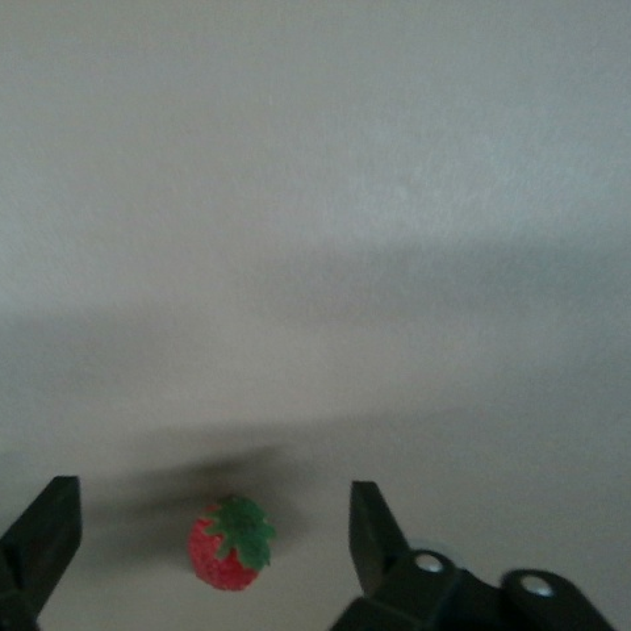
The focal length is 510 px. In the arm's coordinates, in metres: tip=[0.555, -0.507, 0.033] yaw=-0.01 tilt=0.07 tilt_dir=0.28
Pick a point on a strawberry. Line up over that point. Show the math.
Strawberry: pixel (233, 533)
Going straight down, the gripper lands at: (215, 470)
Offset right in the picture ≈ 0.006 m
Offset up in the picture ≈ -0.017 m
Picture right, in the arm's axes = (cos(yaw), sin(yaw)) = (cos(-0.01), sin(-0.01)) = (1.000, -0.010)
Picture up, in the arm's axes = (-sin(yaw), cos(yaw)) = (0.010, 1.000)
Move = offset right * picture right + offset up * picture up = 0.006 * (1.000, -0.010) + (-0.017) * (0.010, 1.000) = (0.006, -0.017) m
New position = tip + move = (0.555, -0.507) + (0.006, -0.017) = (0.561, -0.524) m
Distance to move = sqrt(0.006^2 + (-0.017)^2) = 0.018 m
Already lined up (within 0.02 m)? 0.018 < 0.02, so yes
